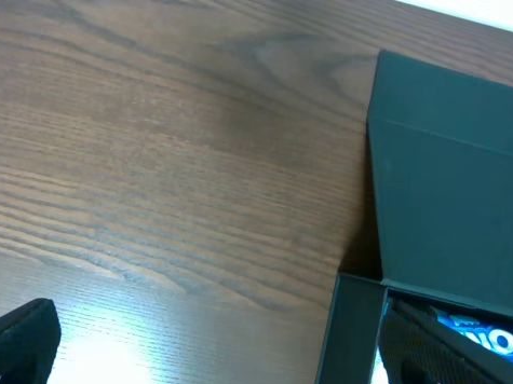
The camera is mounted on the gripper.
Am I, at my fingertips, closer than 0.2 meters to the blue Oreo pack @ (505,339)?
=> nope
